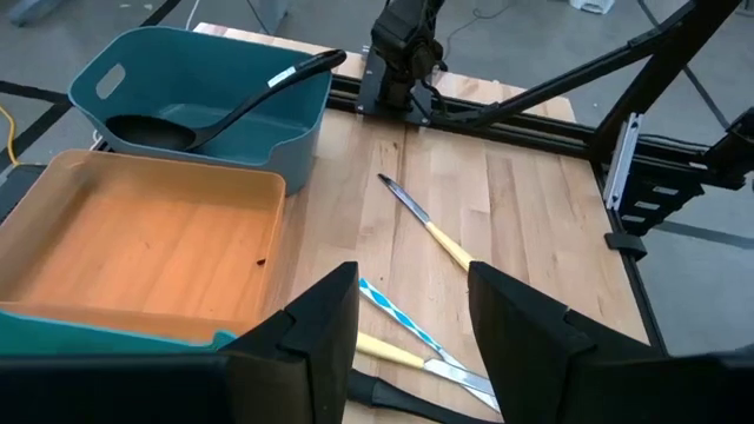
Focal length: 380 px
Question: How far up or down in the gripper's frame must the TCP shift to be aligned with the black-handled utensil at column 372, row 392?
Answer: down: 0.230 m

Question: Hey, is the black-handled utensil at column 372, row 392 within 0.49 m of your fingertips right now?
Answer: yep

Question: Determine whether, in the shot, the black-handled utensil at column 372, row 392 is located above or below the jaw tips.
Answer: below

